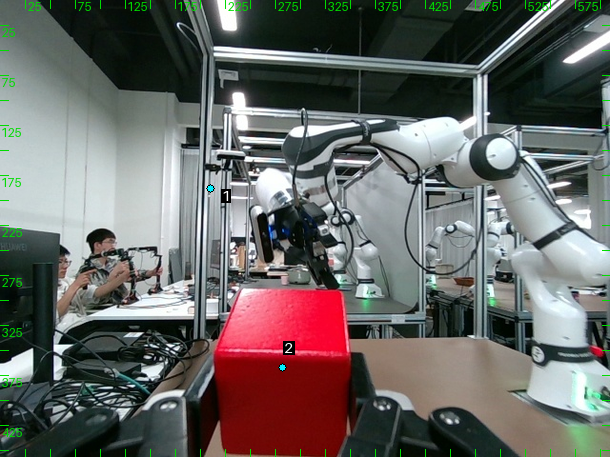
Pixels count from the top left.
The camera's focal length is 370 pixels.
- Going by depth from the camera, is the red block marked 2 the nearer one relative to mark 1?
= Yes.
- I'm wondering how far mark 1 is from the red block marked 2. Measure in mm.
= 1446
